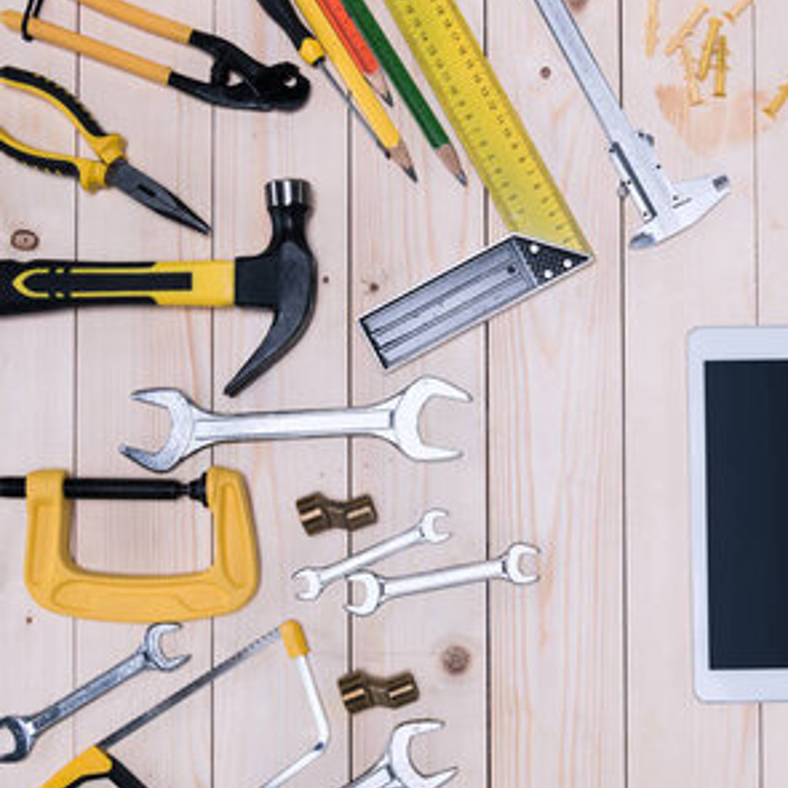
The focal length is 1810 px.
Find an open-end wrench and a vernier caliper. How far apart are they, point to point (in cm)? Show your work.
Open-end wrench: pixel (295, 423), depth: about 115.2 cm
Vernier caliper: pixel (607, 108), depth: about 116.5 cm
Offset across the image: about 28.5 cm
Depth offset = 116.5 - 115.2 = 1.3 cm
Straight-line distance = sqrt(offset across the image^2 + depth offset^2) = sqrt(28.5^2 + 1.3^2) = 28.5 cm
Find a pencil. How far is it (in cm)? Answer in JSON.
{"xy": [361, 17], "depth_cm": 115.8}
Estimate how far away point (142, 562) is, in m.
1.17
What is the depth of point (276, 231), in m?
1.15
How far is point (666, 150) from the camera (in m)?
1.17
